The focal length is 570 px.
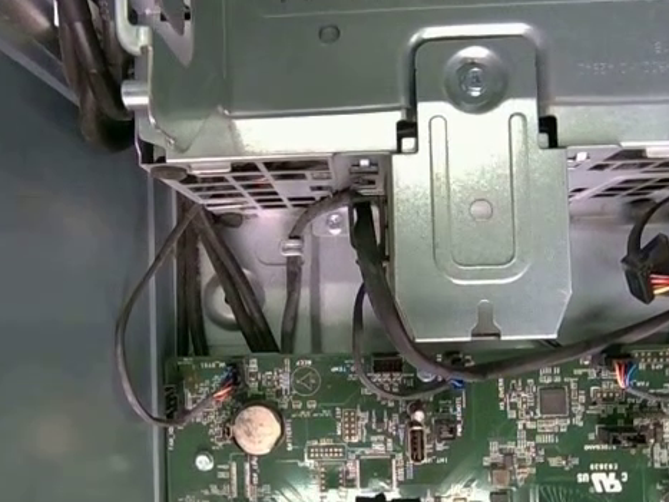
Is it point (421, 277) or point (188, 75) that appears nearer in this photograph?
point (188, 75)

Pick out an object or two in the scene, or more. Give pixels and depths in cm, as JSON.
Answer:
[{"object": "metal drive cage", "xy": [476, 181], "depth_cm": 15.7}, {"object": "coin battery", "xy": [258, 426], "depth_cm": 22.8}]

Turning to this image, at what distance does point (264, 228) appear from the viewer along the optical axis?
0.850 feet

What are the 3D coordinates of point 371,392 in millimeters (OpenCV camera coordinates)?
(16, 59, 233)

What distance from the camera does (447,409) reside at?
23.1cm

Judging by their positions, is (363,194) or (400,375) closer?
(363,194)

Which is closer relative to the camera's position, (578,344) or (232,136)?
(232,136)

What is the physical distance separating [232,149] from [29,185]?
2.17 inches

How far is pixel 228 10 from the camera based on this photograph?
0.163 metres

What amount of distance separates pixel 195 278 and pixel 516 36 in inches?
6.48

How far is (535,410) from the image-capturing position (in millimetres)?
229

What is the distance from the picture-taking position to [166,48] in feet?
0.368

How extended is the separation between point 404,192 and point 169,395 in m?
0.136

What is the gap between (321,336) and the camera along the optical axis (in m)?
0.250

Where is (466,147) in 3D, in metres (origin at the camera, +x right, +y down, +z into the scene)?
(0.036, -0.028, 0.158)

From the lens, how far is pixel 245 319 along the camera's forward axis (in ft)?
0.810

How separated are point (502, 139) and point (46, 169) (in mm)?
128

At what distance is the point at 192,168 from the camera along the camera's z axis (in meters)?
0.168
